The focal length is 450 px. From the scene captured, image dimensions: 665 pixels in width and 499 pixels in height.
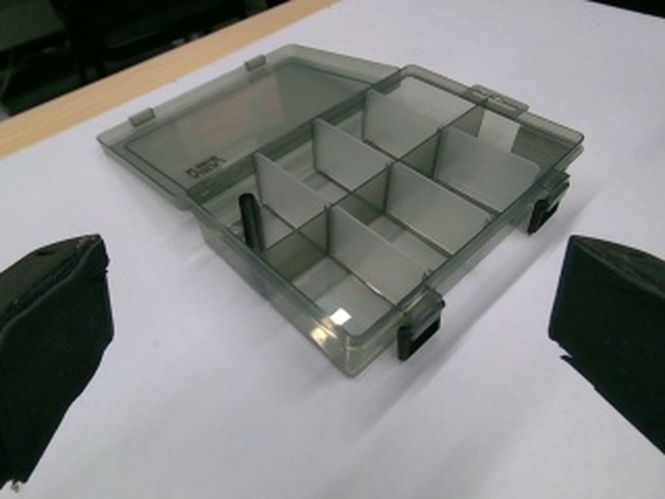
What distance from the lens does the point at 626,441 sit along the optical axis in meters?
0.199

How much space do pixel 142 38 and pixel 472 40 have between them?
2.949 feet

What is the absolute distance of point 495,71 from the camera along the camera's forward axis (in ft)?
1.328

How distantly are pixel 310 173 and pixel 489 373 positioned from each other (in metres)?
0.169

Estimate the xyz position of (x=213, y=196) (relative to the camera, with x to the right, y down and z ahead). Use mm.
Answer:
(-70, -31, 259)

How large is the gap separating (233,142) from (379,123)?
106 mm

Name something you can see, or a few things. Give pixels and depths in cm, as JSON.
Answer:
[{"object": "latches", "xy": [414, 335], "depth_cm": 20.5}, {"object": "dividers", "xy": [379, 196], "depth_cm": 26.5}]

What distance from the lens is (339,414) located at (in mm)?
204

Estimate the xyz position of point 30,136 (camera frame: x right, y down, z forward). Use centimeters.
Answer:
(-26.0, -9.7, 36.7)

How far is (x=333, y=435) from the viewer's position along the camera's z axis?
198 mm

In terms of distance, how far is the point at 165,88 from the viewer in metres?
0.390

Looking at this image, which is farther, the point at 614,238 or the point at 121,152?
the point at 121,152

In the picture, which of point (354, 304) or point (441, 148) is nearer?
point (354, 304)

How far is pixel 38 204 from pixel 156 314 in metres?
0.137

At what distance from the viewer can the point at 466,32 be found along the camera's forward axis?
1.495ft

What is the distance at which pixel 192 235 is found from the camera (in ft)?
0.903

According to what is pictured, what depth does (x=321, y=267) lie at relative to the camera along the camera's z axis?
0.257m

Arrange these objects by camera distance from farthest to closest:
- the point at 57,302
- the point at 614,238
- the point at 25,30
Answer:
the point at 25,30 → the point at 614,238 → the point at 57,302
